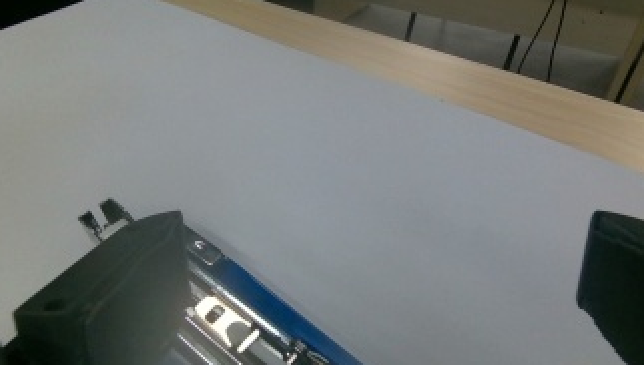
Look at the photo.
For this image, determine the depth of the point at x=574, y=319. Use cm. 16.9 centimeters.
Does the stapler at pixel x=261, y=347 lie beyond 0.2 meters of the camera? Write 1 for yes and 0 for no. 0
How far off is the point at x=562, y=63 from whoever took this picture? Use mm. 1425 millimeters.
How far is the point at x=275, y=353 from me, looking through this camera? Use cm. 13.6 centimeters.
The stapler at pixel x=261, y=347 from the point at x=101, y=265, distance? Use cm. 8.0 centimeters.
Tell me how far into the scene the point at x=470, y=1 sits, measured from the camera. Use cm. 127.2 centimeters.
